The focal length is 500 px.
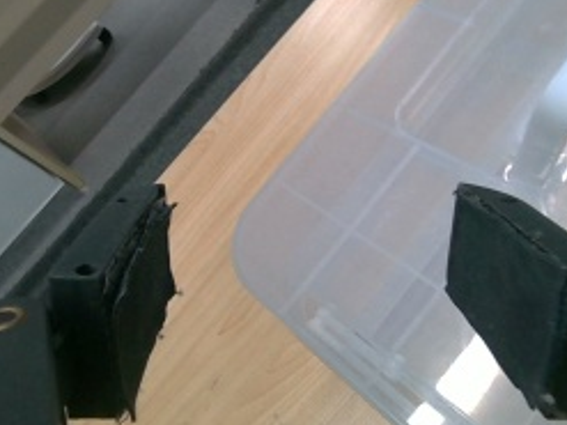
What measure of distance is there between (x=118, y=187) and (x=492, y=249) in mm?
1472

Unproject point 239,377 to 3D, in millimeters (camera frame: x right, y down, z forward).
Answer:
(-34, 126, 387)

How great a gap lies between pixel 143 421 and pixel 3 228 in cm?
120.8

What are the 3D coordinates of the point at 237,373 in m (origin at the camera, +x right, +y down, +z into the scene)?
(-0.036, 0.123, 0.388)

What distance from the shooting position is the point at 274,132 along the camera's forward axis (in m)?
0.484

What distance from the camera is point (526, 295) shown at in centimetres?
8.1

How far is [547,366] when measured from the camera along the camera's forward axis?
3.01 inches

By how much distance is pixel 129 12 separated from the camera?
1890 mm

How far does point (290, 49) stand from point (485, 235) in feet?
1.554

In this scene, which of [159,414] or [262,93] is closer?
[159,414]

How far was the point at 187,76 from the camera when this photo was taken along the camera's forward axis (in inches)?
61.52

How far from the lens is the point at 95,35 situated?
1.830 meters

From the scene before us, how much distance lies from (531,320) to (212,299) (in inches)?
14.40

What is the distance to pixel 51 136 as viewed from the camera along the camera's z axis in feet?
5.657

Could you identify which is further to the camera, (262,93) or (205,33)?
(205,33)

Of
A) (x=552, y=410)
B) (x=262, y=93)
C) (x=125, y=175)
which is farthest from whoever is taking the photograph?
(x=125, y=175)

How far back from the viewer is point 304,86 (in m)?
0.497

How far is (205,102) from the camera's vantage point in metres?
1.472

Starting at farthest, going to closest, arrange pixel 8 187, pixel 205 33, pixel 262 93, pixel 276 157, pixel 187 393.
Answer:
pixel 205 33, pixel 8 187, pixel 262 93, pixel 276 157, pixel 187 393

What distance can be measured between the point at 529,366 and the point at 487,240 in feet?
0.073

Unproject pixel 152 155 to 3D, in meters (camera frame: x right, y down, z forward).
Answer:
(-0.391, -0.171, 1.463)

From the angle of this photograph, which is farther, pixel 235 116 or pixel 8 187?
pixel 8 187
